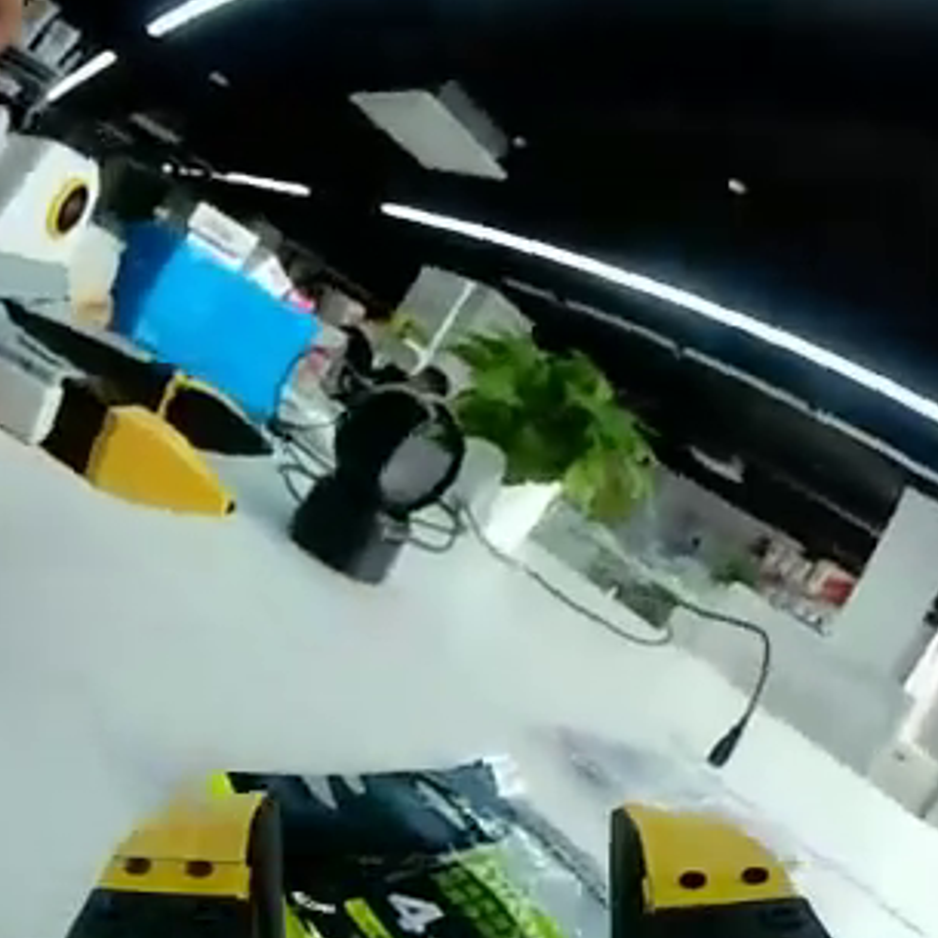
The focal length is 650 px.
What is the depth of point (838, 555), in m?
5.020
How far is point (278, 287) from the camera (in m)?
0.691
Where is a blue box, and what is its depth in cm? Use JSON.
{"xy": [198, 312], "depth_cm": 62.4}
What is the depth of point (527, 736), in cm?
35.4
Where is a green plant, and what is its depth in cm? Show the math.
Location: (539, 404)
Edge pixels: (480, 336), (625, 511)
Apparent span = sqrt((625 - 480)^2 + (511 - 336)^2) = 227 px
True span ≈ 33.6 cm
Distance = focal length * true span / apparent span = 650 * 33.6 / 227 = 96.2 cm
